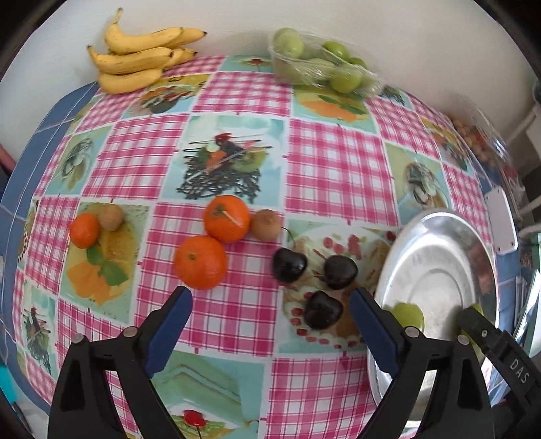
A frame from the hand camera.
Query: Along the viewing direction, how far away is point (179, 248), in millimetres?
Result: 140 mm
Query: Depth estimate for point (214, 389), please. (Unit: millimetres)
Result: 131 mm
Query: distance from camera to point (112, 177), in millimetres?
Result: 187 mm
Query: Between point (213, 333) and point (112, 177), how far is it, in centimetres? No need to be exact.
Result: 21 cm
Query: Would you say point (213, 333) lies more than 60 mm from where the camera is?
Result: yes
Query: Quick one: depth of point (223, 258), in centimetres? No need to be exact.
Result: 14 cm
